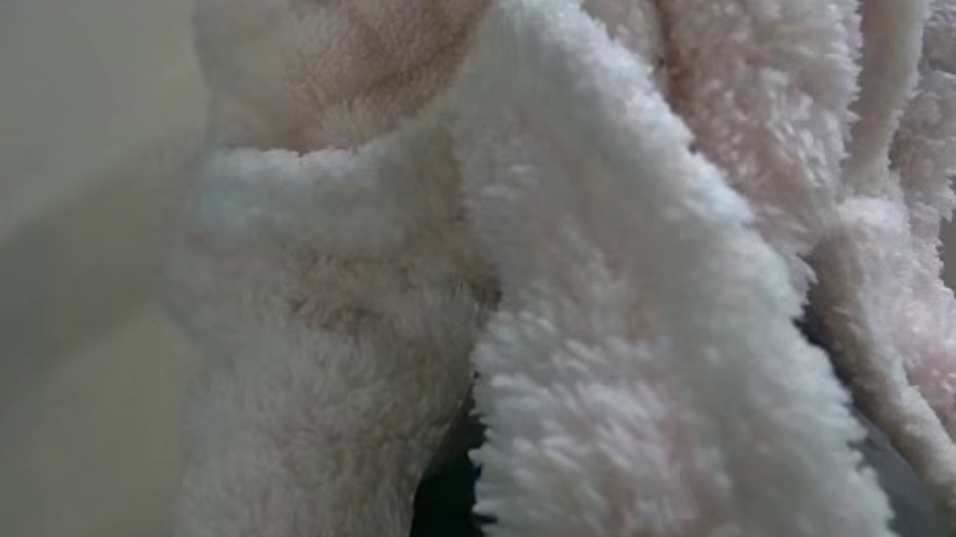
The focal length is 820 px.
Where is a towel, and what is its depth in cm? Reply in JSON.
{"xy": [571, 198], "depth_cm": 6.0}
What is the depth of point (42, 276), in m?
0.281
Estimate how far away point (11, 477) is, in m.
0.241
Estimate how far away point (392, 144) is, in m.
0.075
